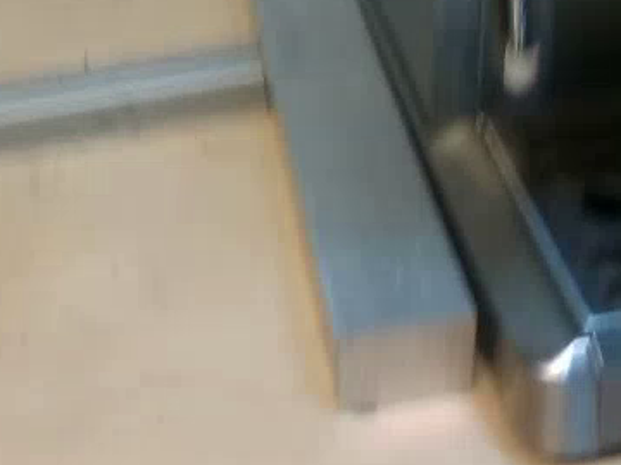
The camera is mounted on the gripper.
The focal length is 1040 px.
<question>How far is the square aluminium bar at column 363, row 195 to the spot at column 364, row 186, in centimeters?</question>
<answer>Looks like 0.5 cm.</answer>
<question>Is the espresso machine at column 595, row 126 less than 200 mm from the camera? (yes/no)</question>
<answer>no</answer>
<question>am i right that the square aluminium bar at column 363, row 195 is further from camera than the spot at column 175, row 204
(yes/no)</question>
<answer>no</answer>
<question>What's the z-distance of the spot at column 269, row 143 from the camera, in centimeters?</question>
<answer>Roughly 50.7 cm.</answer>
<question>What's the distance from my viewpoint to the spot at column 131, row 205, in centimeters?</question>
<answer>It's 48.3 cm away.</answer>
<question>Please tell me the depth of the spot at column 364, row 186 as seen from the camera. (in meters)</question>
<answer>Estimated at 0.411 m.</answer>
